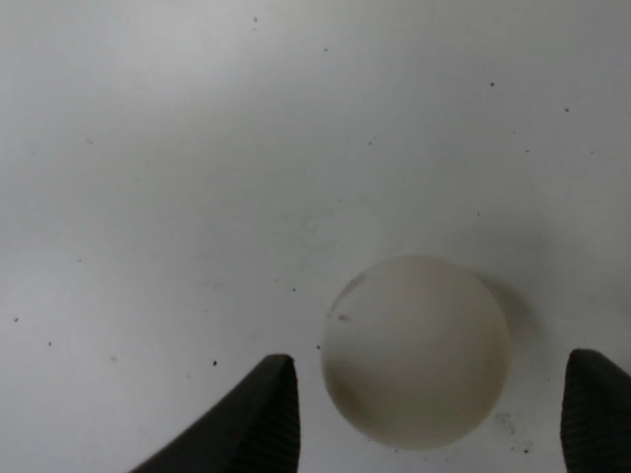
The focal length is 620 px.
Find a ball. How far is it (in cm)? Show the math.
Position in the image: (417, 337)
Opposite edges: (322, 345), (509, 360)
Span in pixels = sqrt((509 - 322)**2 + (360 - 345)**2) = 188 px
Real span ~ 3.9 cm
Depth = focal length * real span / span in pixels = 620 * 3.9 / 188 = 12.9 cm
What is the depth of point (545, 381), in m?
0.15
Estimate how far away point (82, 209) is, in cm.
17.1
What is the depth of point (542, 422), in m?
0.15
